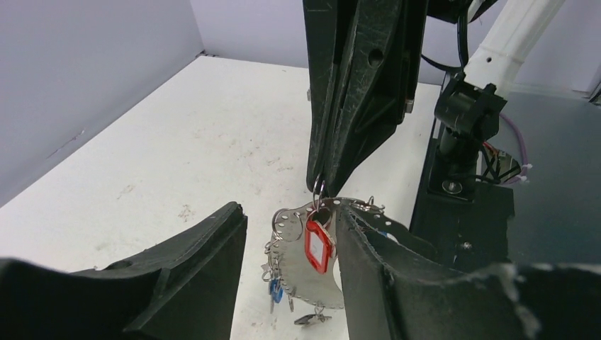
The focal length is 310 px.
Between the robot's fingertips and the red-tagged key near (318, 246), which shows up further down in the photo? The red-tagged key near (318, 246)
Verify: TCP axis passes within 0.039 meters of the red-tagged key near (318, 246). Nope
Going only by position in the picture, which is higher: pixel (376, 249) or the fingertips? The fingertips
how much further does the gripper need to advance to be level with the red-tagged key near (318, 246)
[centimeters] 0.7 centimeters
